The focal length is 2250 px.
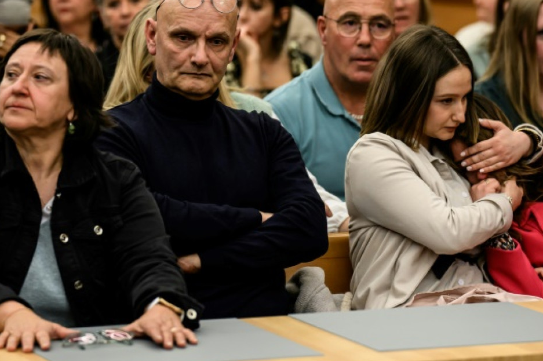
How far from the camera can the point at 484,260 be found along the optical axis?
648 cm

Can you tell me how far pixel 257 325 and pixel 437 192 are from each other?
45.4 inches

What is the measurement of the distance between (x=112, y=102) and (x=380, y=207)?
125 centimetres

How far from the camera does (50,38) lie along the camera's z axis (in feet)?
18.1

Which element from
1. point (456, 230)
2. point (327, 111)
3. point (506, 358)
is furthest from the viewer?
point (327, 111)

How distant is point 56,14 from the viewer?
1086 cm

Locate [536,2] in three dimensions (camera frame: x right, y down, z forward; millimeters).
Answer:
(1010, -678, 8551)

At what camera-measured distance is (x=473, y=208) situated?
6.15 metres

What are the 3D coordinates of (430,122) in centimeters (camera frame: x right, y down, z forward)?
(46, -17, 641)

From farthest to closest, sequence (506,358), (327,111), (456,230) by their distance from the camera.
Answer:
(327,111) > (456,230) > (506,358)

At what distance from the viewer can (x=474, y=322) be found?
5481 millimetres

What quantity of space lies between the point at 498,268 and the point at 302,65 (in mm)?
4422

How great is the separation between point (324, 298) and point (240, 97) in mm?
1411

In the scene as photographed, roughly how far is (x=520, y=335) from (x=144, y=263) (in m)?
0.90

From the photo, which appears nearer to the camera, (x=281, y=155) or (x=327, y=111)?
(x=281, y=155)

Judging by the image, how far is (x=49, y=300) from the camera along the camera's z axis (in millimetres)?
5404

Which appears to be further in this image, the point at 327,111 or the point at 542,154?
the point at 327,111

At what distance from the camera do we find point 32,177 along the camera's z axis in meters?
5.41

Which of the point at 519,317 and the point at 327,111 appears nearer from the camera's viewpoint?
the point at 519,317

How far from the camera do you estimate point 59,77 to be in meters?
5.49

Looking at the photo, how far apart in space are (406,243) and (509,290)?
322 millimetres

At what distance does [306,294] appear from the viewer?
6377 mm

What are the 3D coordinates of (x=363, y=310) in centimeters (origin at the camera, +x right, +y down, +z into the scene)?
(24, 34, 581)
